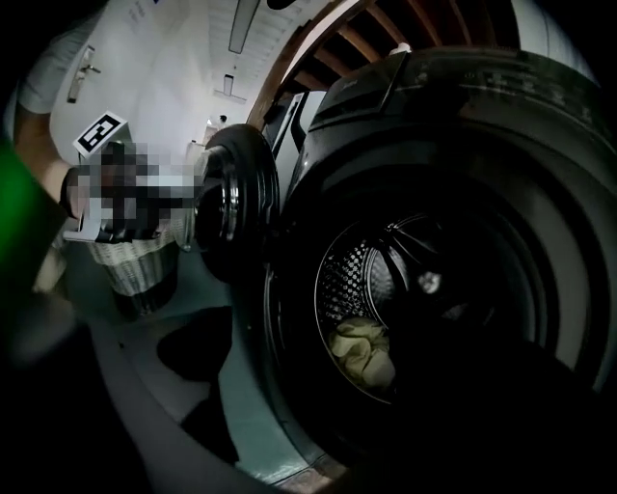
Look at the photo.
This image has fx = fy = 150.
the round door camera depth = 295 mm.
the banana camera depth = Not found.
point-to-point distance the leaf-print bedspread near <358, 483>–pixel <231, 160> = Can't see any leaf-print bedspread.
